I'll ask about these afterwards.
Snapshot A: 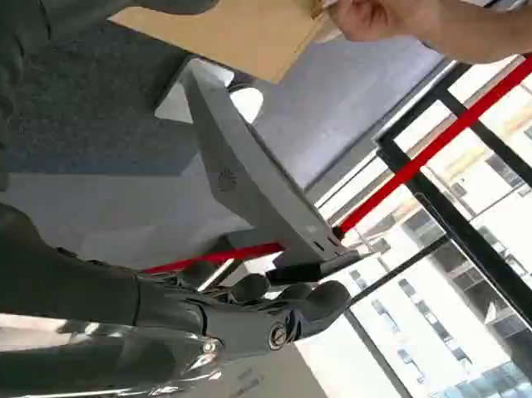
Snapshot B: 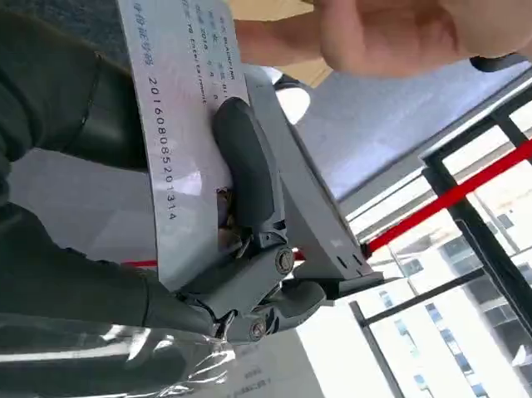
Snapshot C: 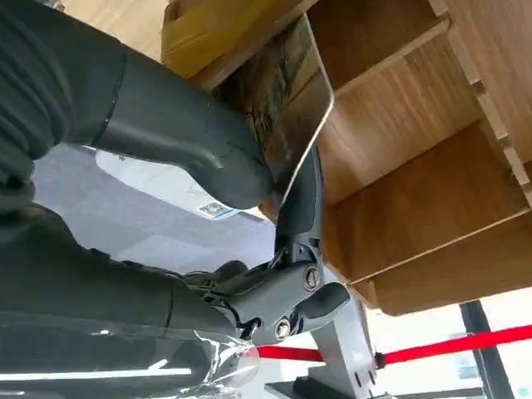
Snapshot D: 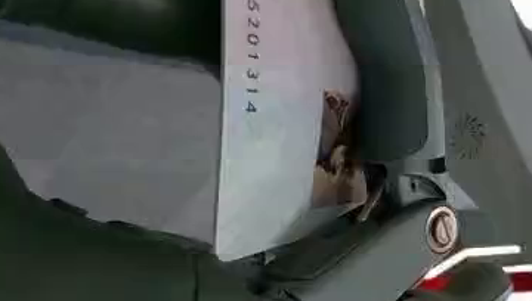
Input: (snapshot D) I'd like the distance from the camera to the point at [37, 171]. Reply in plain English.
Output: Close to 205 centimetres.
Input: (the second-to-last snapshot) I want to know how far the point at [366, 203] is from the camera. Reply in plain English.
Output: 22 centimetres or so.
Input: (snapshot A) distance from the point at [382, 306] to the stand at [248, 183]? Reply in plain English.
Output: Around 275 centimetres.
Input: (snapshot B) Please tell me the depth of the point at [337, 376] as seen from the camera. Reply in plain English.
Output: It's roughly 296 centimetres from the lens.
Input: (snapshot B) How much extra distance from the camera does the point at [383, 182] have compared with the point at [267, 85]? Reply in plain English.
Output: About 178 centimetres.
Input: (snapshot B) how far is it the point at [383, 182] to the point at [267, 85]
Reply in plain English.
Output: Roughly 211 centimetres.
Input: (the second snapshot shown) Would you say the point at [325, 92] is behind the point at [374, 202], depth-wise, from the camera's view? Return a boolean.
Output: False
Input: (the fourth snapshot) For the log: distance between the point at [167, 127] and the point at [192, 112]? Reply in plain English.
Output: Around 9 centimetres.
